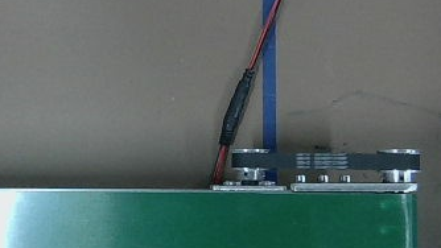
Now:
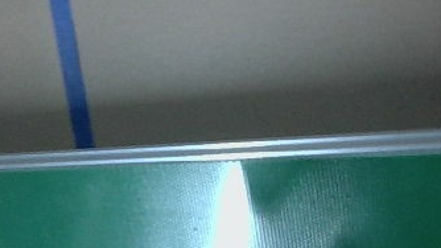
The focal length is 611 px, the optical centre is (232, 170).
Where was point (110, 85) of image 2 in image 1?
out of view
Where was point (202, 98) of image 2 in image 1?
[26, 175]
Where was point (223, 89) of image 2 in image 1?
[38, 172]
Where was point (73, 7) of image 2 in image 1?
out of view
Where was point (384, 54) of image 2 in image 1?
[122, 163]
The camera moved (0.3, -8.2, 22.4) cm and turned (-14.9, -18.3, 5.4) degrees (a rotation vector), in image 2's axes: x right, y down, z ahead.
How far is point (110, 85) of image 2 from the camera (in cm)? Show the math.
Same point in image 1: out of view, so can't triangulate
Depth by eye ≈ 26.2 cm
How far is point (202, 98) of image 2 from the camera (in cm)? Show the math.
Same point in image 1: (26, 175)
Lens distortion: small
Corrected for the turn = (26, 175) rotated by (14.9, 18.3, -5.4) degrees = (220, 26)
Disparity in y = 26 − 98 = -72 px
Pixels from centre = 26 − 170 = -144 px
Depth = (focal length × move down − pixels from centre × move ahead) ÷ disparity = (611 × (-8.2) − (-144) × 22.4) ÷ (-72) = (-5010.2 − (-3225.6)) ÷ (-72) = -1784.6 ÷ (-72) = 24.8 cm
